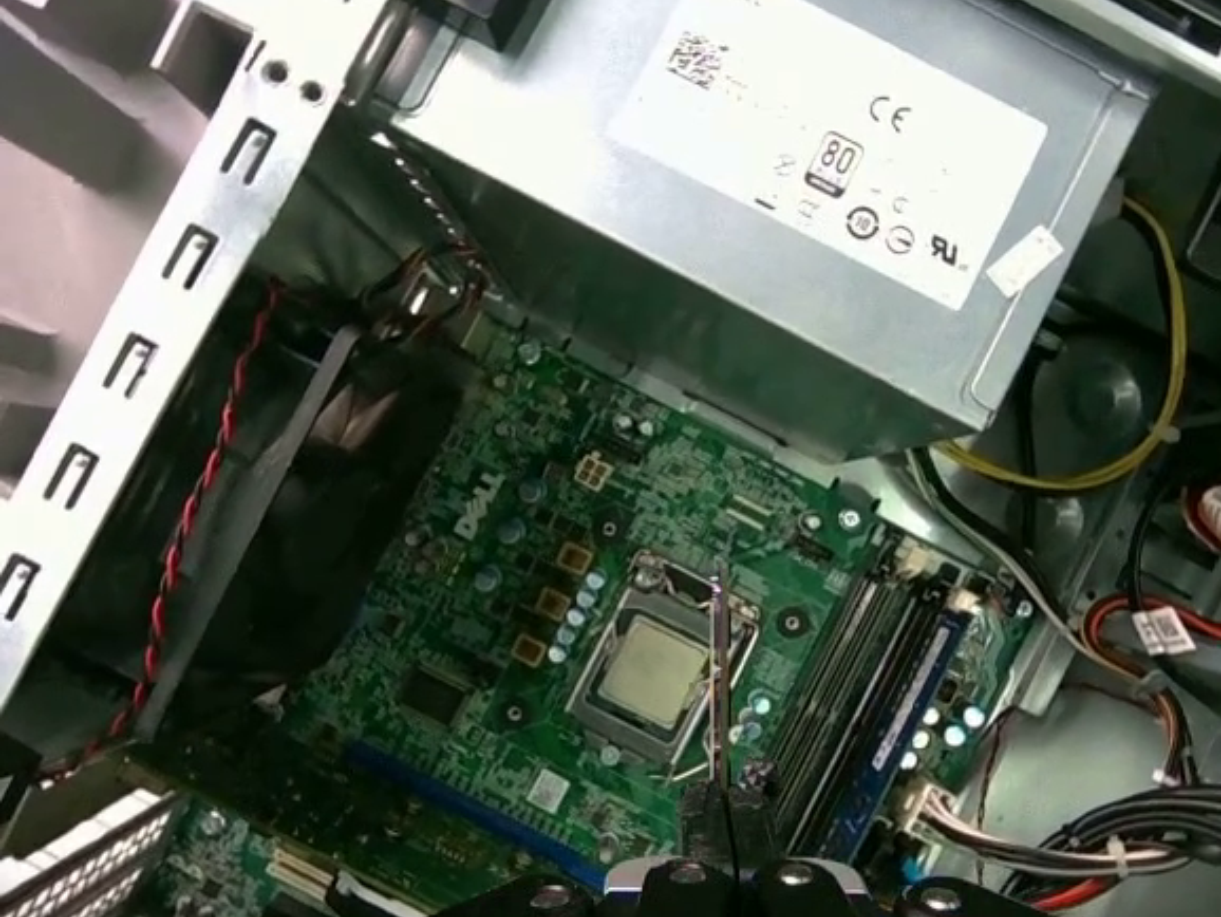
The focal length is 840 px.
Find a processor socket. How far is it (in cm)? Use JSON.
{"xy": [641, 691], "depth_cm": 29.9}
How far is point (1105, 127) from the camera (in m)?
0.168
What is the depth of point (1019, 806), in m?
0.323
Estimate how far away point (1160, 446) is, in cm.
31.0
